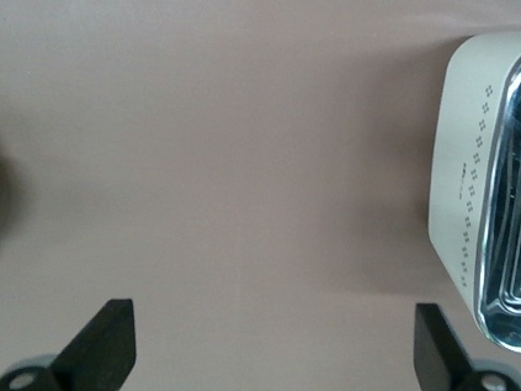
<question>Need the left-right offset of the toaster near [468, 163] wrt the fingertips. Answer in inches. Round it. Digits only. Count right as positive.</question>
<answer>+6</answer>
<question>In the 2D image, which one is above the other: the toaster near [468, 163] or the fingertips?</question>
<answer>the toaster near [468, 163]</answer>
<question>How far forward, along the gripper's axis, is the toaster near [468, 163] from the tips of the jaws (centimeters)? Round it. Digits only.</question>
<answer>22</answer>
